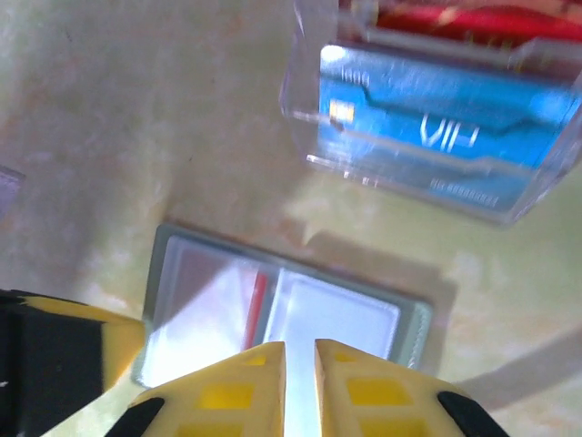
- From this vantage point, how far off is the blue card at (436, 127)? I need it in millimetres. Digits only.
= 135
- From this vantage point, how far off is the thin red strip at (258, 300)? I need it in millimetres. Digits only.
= 188
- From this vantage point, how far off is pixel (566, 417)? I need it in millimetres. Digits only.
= 149
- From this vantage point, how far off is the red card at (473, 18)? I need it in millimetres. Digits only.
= 117
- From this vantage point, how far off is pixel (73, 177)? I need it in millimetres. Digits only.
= 245
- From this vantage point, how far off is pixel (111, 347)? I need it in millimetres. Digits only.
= 178
